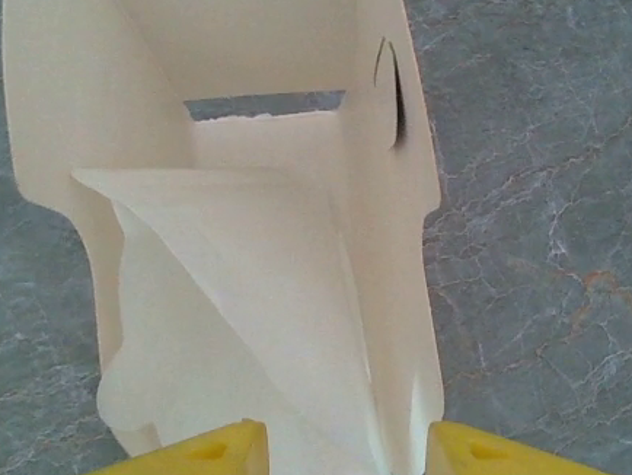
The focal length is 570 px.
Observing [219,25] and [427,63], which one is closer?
[219,25]

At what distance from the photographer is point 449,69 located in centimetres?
23.4

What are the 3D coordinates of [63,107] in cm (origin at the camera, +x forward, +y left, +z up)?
(9.8, 4.2, 2.2)

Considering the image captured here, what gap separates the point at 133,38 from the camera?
0.132 m

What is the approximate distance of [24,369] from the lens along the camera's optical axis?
18.7 centimetres

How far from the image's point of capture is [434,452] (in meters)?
0.084

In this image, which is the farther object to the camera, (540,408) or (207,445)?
(540,408)

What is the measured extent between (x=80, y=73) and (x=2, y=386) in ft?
0.411

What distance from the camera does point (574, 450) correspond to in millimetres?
224

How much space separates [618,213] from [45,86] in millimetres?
232

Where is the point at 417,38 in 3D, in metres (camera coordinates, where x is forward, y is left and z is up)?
(0.232, -0.042, 0.082)

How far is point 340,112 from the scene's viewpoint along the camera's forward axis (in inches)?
8.26

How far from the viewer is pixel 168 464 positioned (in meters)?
0.076

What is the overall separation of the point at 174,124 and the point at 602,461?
0.688ft

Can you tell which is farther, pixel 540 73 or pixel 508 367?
pixel 540 73

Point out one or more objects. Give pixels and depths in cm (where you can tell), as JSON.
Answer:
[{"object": "white filter pack", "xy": [197, 8], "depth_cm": 12.7}, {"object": "coffee filter", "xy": [241, 313]}]

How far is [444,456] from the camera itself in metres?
0.078

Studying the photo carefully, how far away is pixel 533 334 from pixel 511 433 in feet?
0.131
